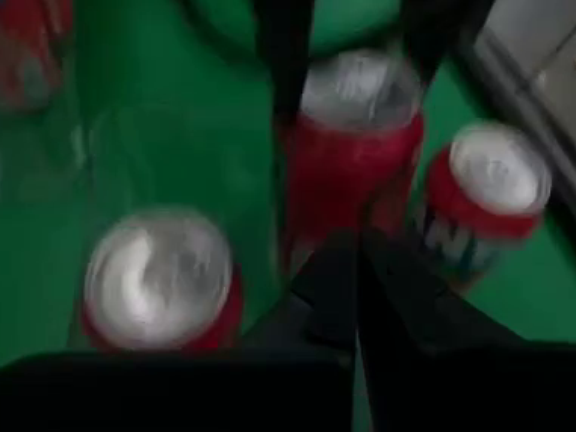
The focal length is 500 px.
the soda can at pixel (x=487, y=180) width estimate - 83 mm.
